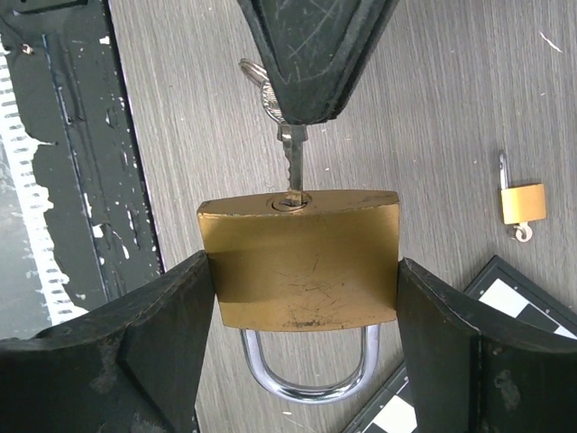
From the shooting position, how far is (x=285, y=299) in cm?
13.9

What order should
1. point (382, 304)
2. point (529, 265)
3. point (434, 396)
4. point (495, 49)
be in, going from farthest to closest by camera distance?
1. point (529, 265)
2. point (495, 49)
3. point (382, 304)
4. point (434, 396)

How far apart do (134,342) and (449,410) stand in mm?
69

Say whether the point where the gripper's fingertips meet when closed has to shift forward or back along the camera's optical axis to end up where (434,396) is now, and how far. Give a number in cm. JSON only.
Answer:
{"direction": "back", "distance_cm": 5.5}

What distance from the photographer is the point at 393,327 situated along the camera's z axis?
37.0cm

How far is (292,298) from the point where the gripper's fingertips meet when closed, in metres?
0.017

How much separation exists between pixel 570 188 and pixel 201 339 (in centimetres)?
34.9

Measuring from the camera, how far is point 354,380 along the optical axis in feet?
0.567

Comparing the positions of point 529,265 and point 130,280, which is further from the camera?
point 130,280

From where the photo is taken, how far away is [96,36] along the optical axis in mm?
364

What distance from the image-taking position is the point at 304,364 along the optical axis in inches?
15.33

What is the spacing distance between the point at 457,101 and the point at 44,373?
0.351 m

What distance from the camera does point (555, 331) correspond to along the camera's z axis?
327mm

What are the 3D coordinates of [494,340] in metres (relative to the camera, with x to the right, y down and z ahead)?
(0.036, 0.022, 0.066)

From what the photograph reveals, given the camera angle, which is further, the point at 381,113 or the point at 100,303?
the point at 100,303

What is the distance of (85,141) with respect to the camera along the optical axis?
1.252ft

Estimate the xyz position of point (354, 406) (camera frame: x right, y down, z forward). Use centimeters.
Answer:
(6.8, 19.2, 38.9)

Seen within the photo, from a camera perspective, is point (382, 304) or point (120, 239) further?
point (120, 239)

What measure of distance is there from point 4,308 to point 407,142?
438mm

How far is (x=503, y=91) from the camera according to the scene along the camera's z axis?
32.3 cm

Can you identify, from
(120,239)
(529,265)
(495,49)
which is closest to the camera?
(495,49)

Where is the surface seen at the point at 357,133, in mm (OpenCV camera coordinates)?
(62, -74, 346)

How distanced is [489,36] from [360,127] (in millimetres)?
132

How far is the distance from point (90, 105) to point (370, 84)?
0.260m

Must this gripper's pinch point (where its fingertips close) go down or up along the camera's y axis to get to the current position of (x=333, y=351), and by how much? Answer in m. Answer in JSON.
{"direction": "down", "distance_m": 0.116}

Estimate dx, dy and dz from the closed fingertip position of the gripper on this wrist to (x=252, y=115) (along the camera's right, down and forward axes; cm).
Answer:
(-3.9, -10.9, 20.7)

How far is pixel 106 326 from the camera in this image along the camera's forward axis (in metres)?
0.081
